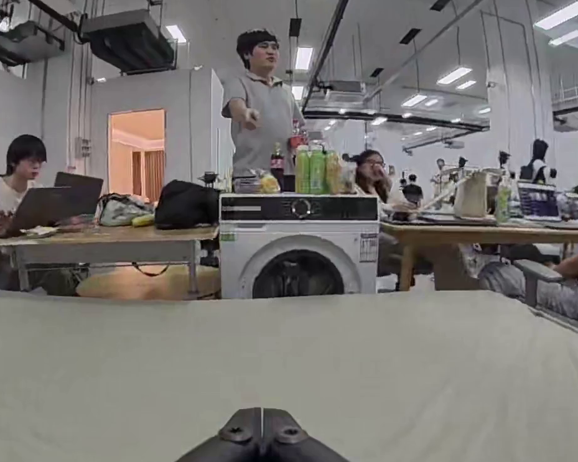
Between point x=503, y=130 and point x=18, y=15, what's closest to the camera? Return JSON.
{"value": "point x=18, y=15"}

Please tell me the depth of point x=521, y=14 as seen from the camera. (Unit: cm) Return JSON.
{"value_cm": 499}

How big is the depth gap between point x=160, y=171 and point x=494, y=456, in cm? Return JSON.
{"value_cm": 604}

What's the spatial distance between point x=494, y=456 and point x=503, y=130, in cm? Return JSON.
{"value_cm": 668}

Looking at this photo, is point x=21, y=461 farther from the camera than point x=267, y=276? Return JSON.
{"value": false}

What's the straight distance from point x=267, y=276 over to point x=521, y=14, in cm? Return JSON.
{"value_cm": 723}

